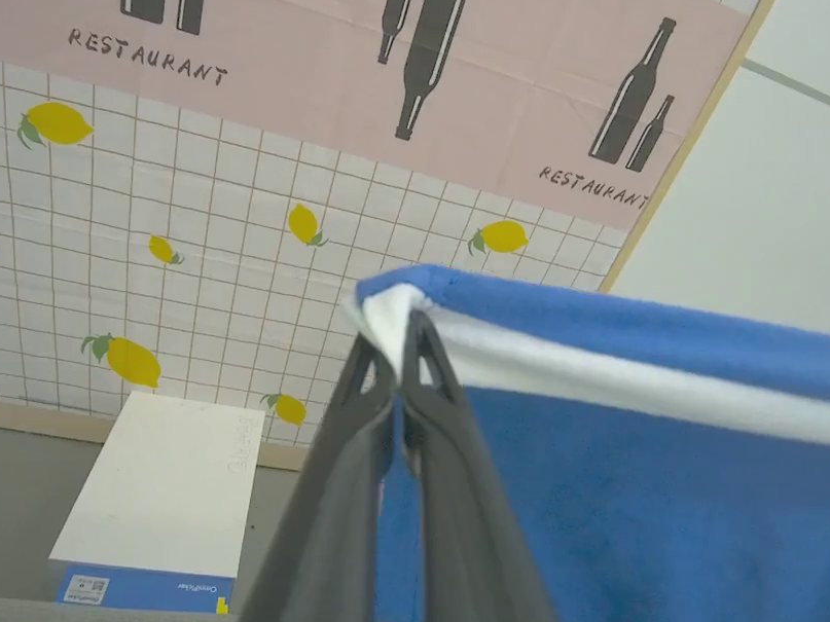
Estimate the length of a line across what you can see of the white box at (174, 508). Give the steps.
Actual size: about 21.6 cm
Edges: (80, 493), (246, 521)
Size in the image = sqrt((246 - 80)^2 + (521 - 493)^2) = 168 px
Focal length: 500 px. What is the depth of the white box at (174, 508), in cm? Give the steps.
Depth = focal length * actual size / size in the image = 500 * 21.6 / 168 = 64.3 cm
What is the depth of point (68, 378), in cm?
78.0
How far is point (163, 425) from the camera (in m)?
0.77
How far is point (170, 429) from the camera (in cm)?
76.8
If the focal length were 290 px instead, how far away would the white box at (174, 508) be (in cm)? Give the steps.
Depth = focal length * actual size / size in the image = 290 * 21.6 / 168 = 37.3 cm
